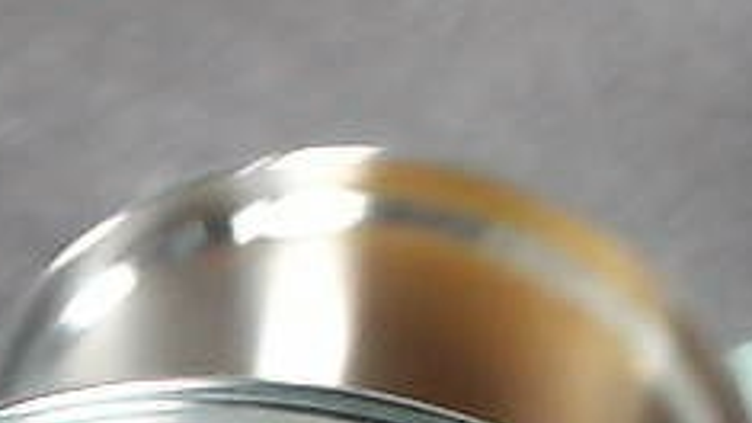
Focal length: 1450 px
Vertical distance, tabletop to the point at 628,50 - 0.000 metres.
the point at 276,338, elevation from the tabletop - 0.131 metres.
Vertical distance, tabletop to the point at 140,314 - 0.140 metres.
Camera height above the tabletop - 0.376 metres.
